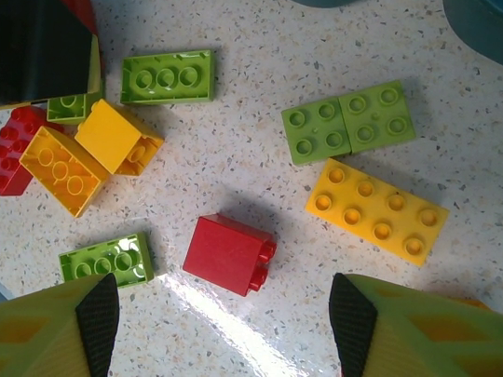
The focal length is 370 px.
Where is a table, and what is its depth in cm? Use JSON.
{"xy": [226, 163], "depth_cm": 23.3}
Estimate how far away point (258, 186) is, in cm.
22.6
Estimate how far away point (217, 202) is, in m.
0.23
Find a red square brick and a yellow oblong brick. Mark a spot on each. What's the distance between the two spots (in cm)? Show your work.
Red square brick: pixel (229, 254), depth ~ 19.5 cm
Yellow oblong brick: pixel (377, 209), depth ~ 18.6 cm
Gap across the image ~ 8.0 cm
Depth gap = 19.5 - 18.6 = 0.9 cm
Straight-line distance = sqrt(gap across the image**2 + depth gap**2) = sqrt(8.0**2 + 0.9**2) = 8.1 cm
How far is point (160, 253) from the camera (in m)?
0.24
